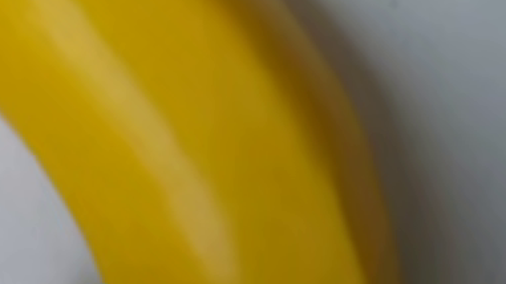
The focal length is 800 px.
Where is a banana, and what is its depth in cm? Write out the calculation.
Pixel: (197, 140)
Edges: (64, 198), (322, 62)
Size in the image = √((322 - 64)² + (198 - 62)²) = 292 px
Physical size ≈ 3.5 cm
Depth = focal length × physical size / size in the image = 800 × 3.5 / 292 = 9.6 cm
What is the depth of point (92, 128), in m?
0.09
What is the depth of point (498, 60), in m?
0.12
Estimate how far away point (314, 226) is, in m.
0.09
